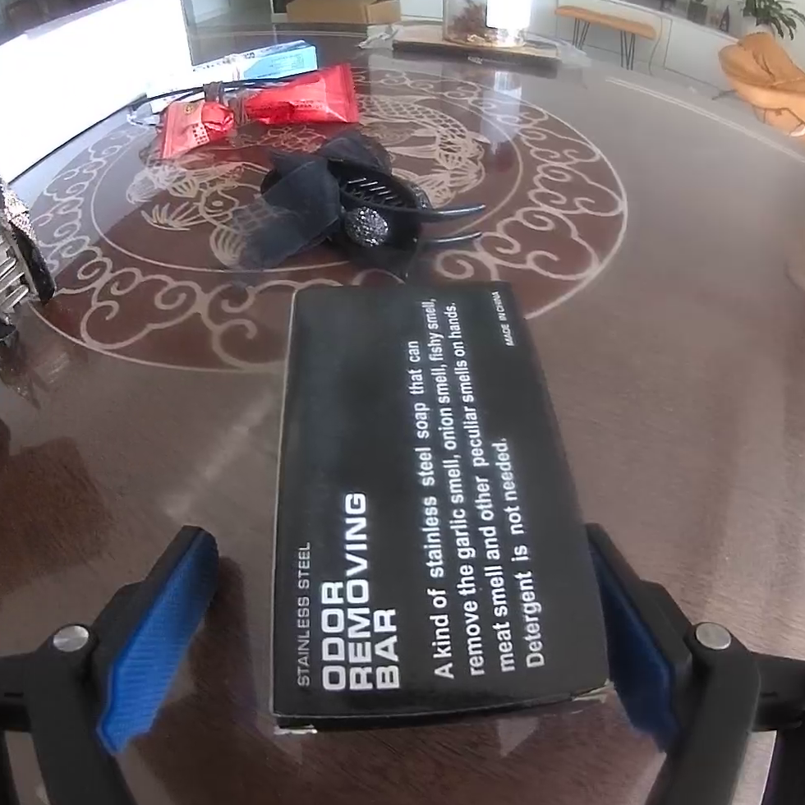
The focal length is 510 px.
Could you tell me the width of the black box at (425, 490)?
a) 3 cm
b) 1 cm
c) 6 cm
c)
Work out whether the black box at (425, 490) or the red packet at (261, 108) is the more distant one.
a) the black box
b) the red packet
b)
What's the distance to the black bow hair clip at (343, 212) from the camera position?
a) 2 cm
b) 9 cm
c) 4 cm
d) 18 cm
d)
